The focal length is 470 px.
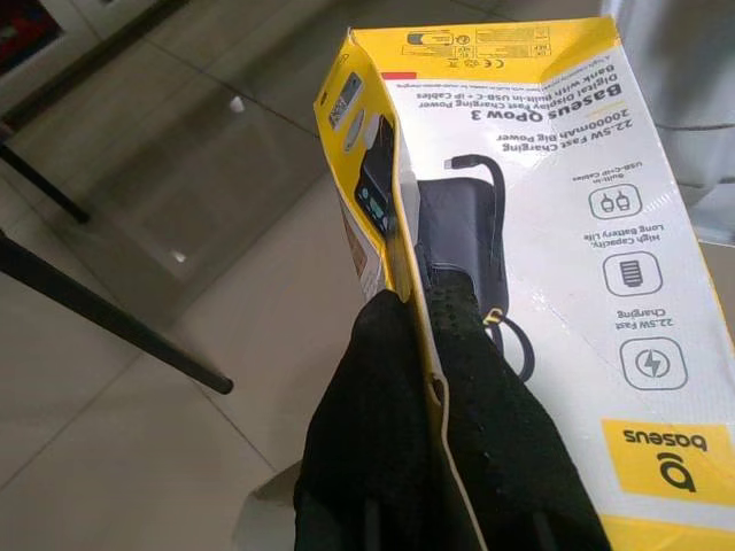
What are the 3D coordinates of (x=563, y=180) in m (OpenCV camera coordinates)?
(0.053, -0.027, 0.129)

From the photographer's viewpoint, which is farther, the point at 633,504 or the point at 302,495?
the point at 633,504

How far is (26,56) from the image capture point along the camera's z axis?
1202mm

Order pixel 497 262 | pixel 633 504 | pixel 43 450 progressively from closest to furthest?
pixel 633 504
pixel 497 262
pixel 43 450

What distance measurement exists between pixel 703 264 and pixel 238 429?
0.78 metres

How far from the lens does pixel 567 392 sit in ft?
0.33

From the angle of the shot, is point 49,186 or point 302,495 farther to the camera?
point 49,186

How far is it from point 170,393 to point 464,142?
0.82m

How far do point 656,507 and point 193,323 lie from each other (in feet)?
2.86

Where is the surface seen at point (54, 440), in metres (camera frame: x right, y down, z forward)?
(-0.557, 0.288, 0.814)

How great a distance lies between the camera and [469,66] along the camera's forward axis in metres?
0.16

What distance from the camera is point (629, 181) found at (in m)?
0.12

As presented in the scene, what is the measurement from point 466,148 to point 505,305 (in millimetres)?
51

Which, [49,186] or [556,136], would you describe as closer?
[556,136]

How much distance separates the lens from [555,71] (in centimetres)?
15.1

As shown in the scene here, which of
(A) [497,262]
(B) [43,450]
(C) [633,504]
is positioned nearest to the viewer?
(C) [633,504]

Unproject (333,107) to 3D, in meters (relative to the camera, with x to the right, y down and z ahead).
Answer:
(-0.012, -0.053, 0.147)

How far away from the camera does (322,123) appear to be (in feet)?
0.50

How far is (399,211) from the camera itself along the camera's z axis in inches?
4.13

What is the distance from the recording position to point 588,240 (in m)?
0.12

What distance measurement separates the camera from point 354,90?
13.7 cm

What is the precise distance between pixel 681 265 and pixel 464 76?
0.298 ft

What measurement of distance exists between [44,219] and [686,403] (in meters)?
1.25
